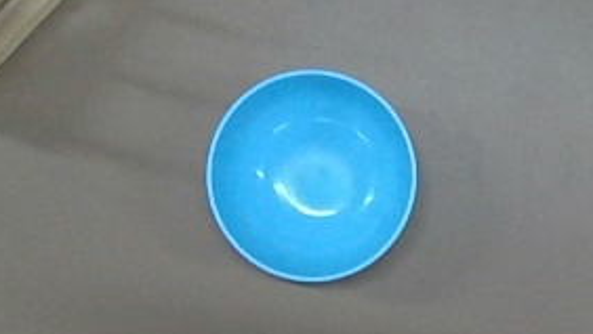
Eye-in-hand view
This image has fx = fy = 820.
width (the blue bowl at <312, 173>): 14 centimetres.
